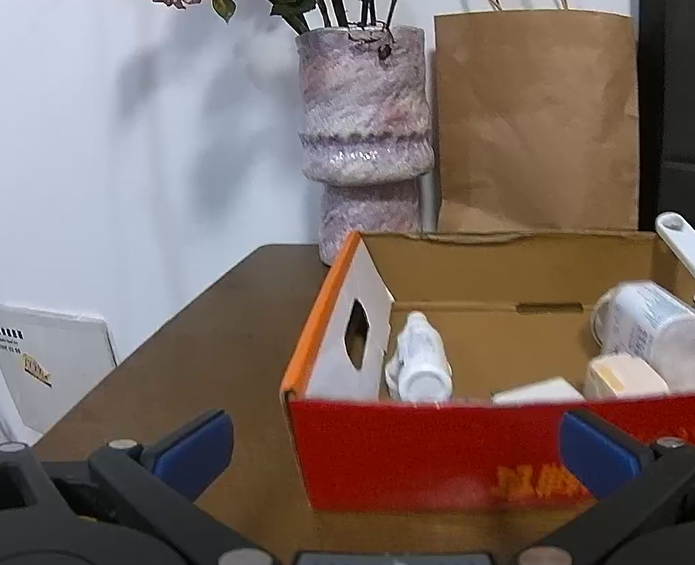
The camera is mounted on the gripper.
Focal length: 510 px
Let me check the distance from the surface at (328, 244) to the surface at (189, 248).
Looks like 27.5 centimeters.

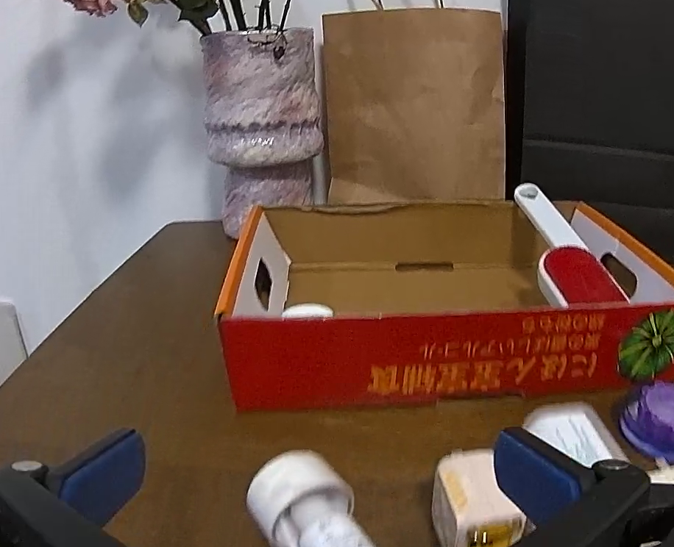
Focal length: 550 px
Let me check the distance from the surface at (335, 377) to the surface at (554, 44).
Looks like 41.7 centimeters.

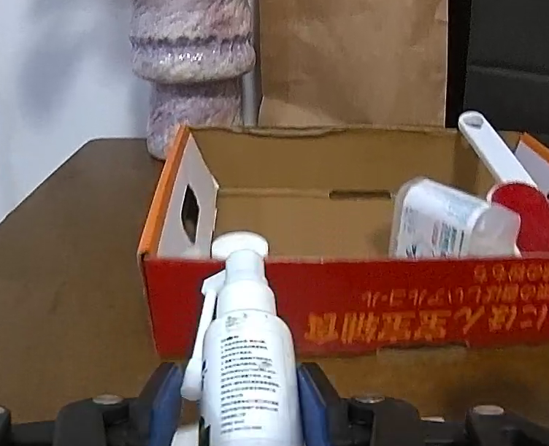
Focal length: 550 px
Let me check the distance from the surface at (409, 151) to the surface at (385, 57).
Looks like 11.7 centimeters.

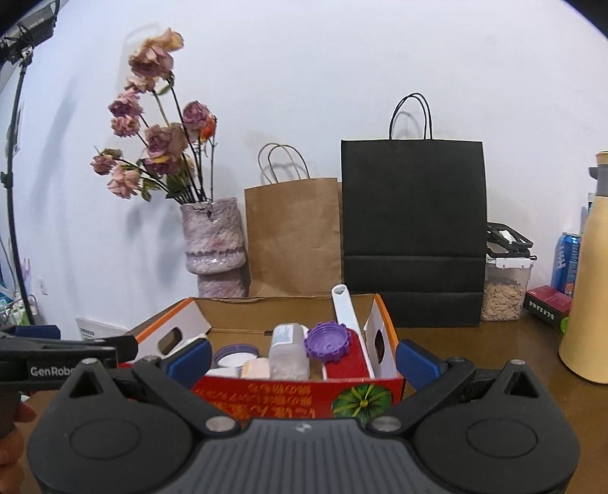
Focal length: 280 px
Let me check the distance from the surface at (336, 251) to the surface at (95, 185).
Looks like 85.2 centimeters.

